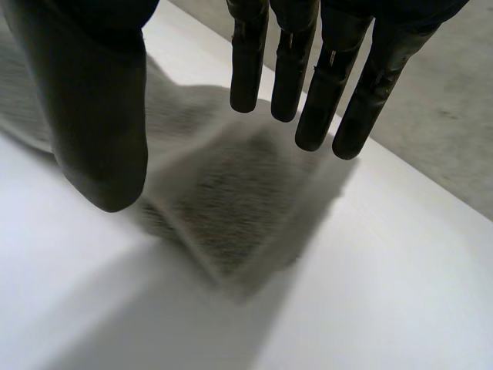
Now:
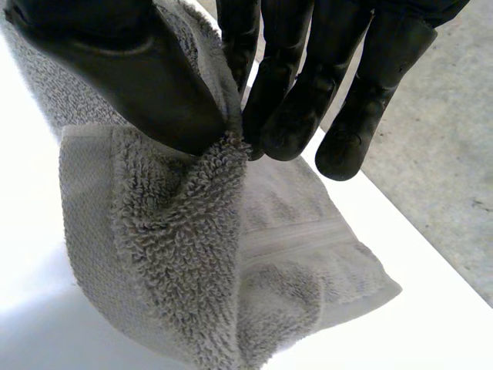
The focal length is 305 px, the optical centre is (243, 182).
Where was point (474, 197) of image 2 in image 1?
[440, 109]
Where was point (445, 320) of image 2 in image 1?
[429, 226]
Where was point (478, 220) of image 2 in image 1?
[447, 129]
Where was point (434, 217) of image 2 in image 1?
[407, 137]
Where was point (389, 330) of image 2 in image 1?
[374, 244]
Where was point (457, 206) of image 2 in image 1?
[425, 122]
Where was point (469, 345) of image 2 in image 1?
[453, 243]
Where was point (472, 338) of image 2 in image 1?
[456, 236]
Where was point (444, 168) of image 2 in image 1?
[406, 87]
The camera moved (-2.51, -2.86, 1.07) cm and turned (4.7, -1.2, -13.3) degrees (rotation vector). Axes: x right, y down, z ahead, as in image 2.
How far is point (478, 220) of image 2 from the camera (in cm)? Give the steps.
Match in image 1: (447, 129)
Lens distortion: small
With the camera's turn undone = (447, 129) rotated by (-4.7, 1.2, 13.3) degrees = (459, 203)
Disparity in x = 459 - 478 = -19 px
Pixels from centre = 459 - 243 = 216 px
Depth = (focal length * move right - pixels from centre * move ahead) / disparity = (305 * (-2.51) - 216 * 1.07) / (-19) = (-765.55 - 231.12) / (-19) = -996.67 / (-19) = 52.5 cm
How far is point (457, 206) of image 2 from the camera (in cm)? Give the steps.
Match in image 1: (425, 122)
Lens distortion: small
With the camera's turn undone = (425, 122) rotated by (-4.7, 1.2, 13.3) degrees = (439, 191)
Disparity in x = 439 - 457 = -18 px
Pixels from centre = 439 - 243 = 196 px
Depth = (focal length * move right - pixels from centre * move ahead) / disparity = (305 * (-2.51) - 196 * 1.07) / (-18) = (-765.55 - 209.72) / (-18) = -975.27 / (-18) = 54.2 cm
